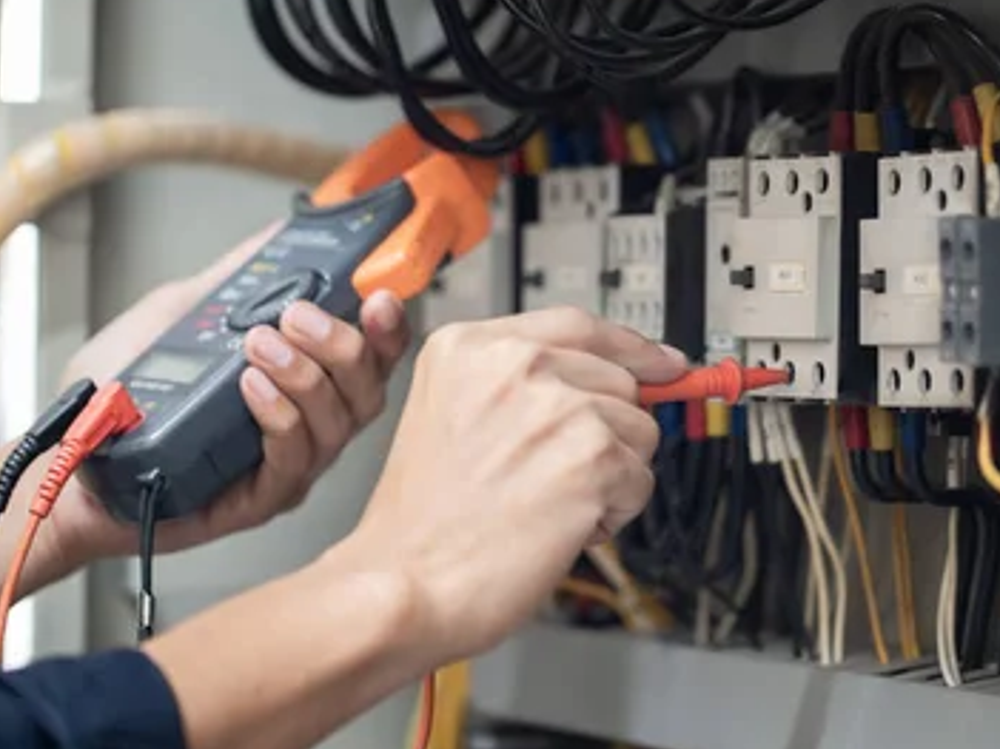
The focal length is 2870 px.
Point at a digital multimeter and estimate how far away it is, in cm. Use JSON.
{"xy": [289, 269], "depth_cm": 109.8}
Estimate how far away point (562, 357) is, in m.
0.936
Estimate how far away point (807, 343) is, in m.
1.070
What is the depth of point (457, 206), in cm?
113.6
